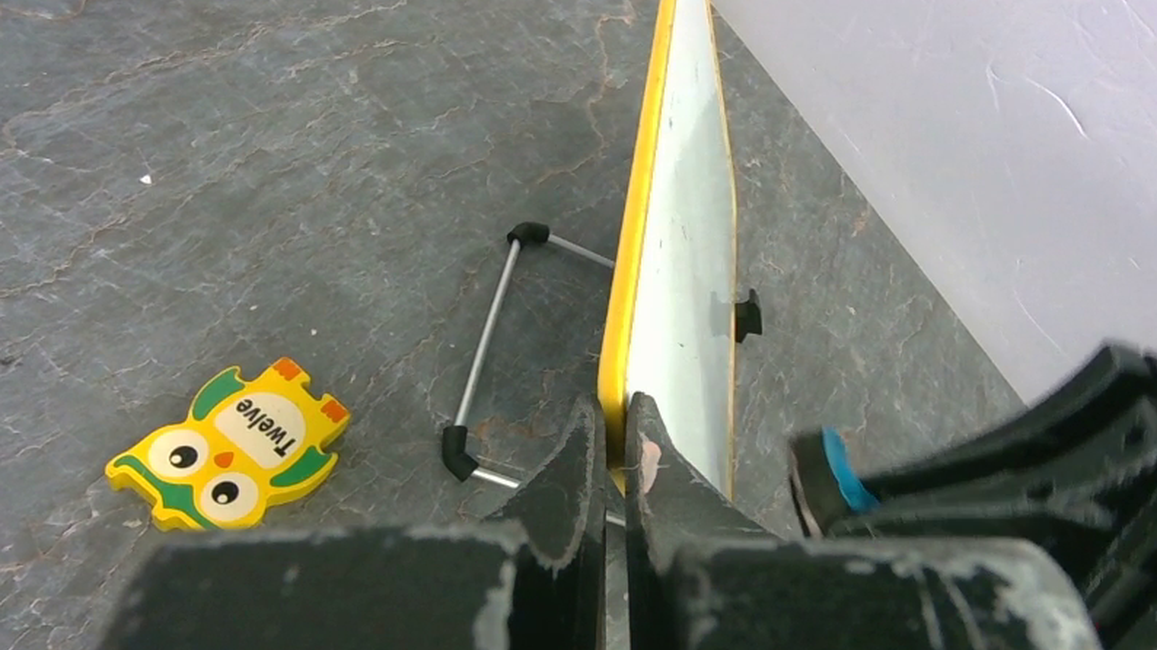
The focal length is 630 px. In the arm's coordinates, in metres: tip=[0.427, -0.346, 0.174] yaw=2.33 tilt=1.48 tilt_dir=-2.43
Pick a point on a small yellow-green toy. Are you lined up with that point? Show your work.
Small yellow-green toy: at (229, 462)
Where the gripper would land if it went straight down: (441, 561)
Offset right in the image ≈ -0.086 m
Offset up in the image ≈ 0.020 m
Image right, in the arm's axes = (cos(yaw), sin(yaw)) = (cos(2.33), sin(2.33)) = (-0.688, 0.725)
Image up, in the arm's axes = (-sin(yaw), cos(yaw)) = (-0.725, -0.688)
Move = offset right × image right + offset up × image up = -0.086 × (-0.688, 0.725) + 0.020 × (-0.725, -0.688) = (0.045, -0.076) m
New position = tip + move = (0.427, -0.346) + (0.045, -0.076) = (0.472, -0.422) m
Distance to move = √(0.045² + (-0.076)²) = 0.088 m
Lined up (within 0.02 m)? 0.088 ≥ 0.02, so no
